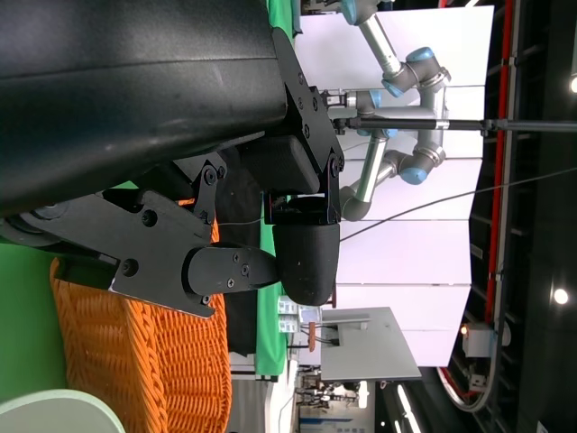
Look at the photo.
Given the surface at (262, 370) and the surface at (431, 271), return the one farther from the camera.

Looks like the surface at (431, 271).

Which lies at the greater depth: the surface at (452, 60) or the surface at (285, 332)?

the surface at (452, 60)

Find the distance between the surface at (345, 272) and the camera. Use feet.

Looks like 7.0 feet.

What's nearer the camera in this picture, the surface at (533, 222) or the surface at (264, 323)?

The closer one is the surface at (264, 323).

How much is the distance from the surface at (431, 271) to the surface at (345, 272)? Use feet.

About 1.7 feet.

